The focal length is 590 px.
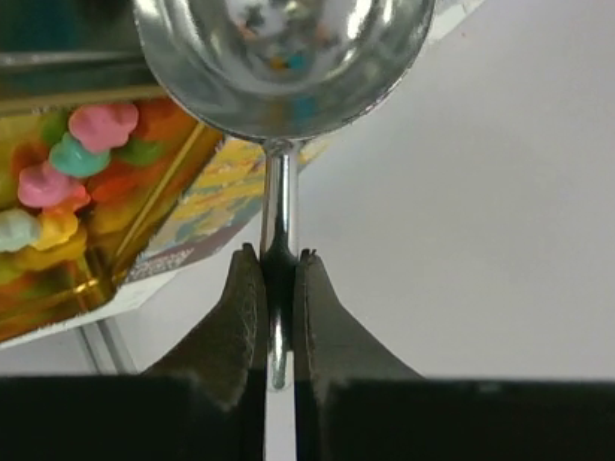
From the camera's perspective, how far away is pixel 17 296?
0.885ft

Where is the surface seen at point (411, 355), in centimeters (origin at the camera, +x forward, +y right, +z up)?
(36.5, 6.3, -7.6)

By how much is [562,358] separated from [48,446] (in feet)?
1.03

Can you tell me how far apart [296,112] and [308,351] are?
0.154 feet

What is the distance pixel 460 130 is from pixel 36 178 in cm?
22.1

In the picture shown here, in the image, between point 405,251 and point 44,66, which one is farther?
point 405,251

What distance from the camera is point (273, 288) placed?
0.12 metres

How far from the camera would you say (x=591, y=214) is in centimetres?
28.8

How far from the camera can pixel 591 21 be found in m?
0.28

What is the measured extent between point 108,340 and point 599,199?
454mm

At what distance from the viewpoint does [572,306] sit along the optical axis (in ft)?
0.98

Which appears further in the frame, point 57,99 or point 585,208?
point 585,208

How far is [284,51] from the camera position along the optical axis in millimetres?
106

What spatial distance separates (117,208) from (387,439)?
0.25m

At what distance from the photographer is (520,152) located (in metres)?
0.31

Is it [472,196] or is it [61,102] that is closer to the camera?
[61,102]

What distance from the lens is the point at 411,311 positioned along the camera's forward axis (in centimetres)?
36.1

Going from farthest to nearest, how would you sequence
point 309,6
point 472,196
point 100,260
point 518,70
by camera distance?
point 472,196
point 518,70
point 100,260
point 309,6

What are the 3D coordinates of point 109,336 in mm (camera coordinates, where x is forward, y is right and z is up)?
(569, -192, -102)

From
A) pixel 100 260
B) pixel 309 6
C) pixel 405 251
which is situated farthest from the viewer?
pixel 405 251

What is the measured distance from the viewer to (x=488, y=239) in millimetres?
324

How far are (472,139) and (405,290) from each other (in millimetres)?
100

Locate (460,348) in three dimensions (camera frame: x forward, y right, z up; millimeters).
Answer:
(343, 88, -67)
